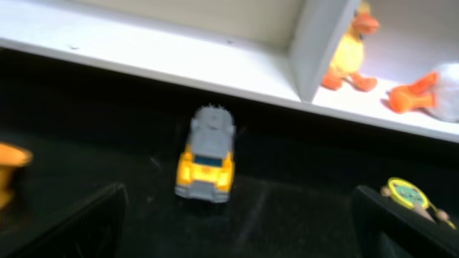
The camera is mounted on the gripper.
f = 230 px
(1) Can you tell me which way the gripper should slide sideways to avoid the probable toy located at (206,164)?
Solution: Right
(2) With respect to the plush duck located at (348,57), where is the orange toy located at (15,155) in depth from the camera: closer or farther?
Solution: Closer
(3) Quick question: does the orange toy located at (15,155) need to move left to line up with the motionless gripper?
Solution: No
